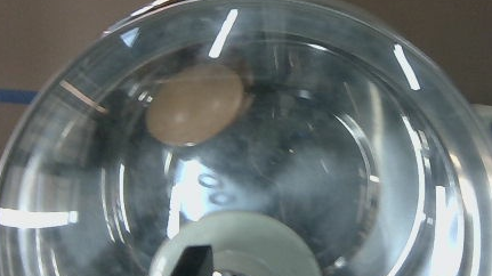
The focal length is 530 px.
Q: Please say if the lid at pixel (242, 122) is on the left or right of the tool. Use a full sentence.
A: Relative to the end effector, the lid at pixel (242, 122) falls on the left.
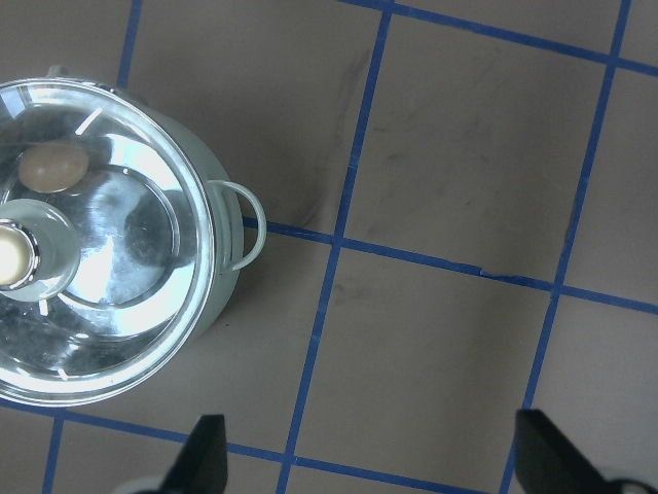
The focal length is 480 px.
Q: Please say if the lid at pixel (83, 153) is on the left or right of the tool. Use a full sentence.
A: Relative to the end effector, the lid at pixel (83, 153) falls on the left.
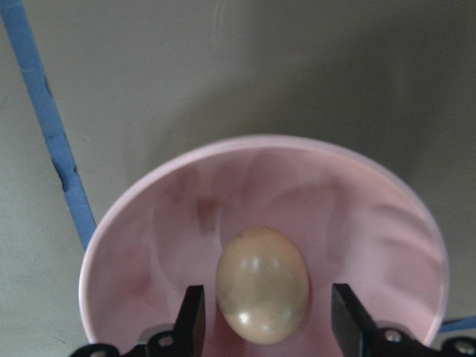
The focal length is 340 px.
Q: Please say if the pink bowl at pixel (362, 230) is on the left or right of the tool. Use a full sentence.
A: Relative to the end effector, the pink bowl at pixel (362, 230) falls on the right.
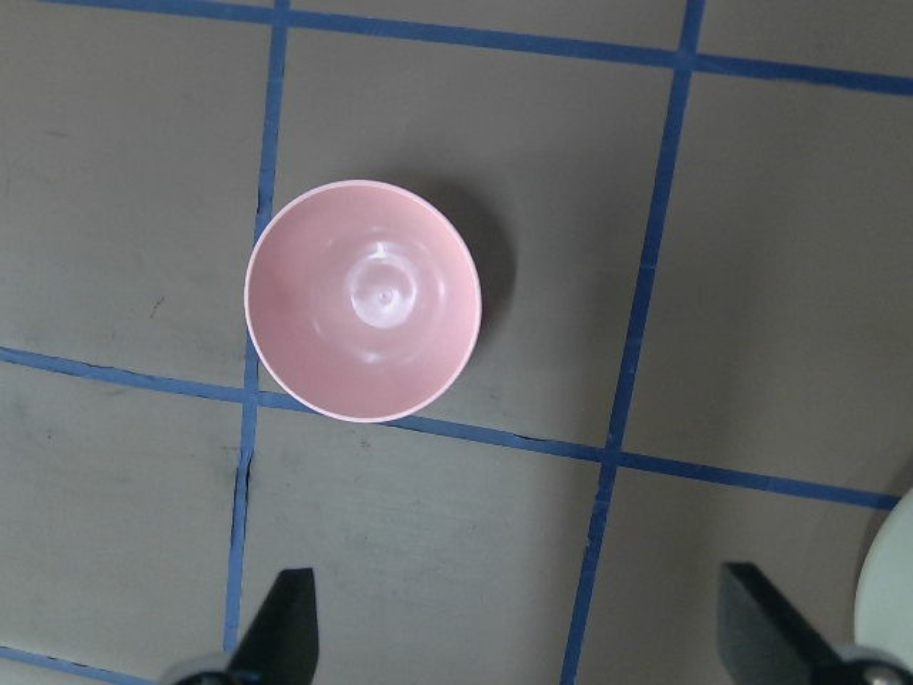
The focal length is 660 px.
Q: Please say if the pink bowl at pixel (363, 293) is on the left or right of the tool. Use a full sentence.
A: Relative to the end effector, the pink bowl at pixel (363, 293) falls on the left.
